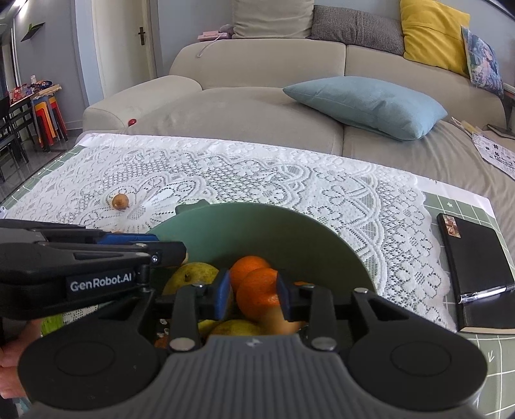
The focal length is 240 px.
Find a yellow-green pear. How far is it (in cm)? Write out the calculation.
Pixel: (193, 276)
Opposite edges: (166, 282), (217, 268)
Apparent size = √((217 - 166)² + (282 - 268)²) = 53 px
Actual size ≈ 4.2 cm
Distance = focal length · actual size / apparent size = 240 · 4.2 / 53 = 19.0 cm
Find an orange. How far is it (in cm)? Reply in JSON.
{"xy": [259, 291], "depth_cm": 16.6}
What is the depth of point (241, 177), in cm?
41.2
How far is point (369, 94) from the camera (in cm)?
53.4
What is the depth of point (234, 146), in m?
0.511
